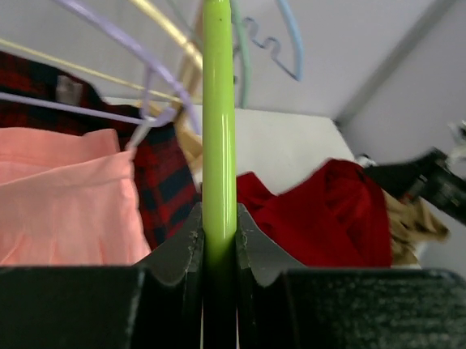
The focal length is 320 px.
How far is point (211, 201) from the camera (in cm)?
11.4
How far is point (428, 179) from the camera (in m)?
0.521
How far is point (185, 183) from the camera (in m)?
0.464
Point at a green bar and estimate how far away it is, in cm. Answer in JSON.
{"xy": [219, 176], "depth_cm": 11.5}
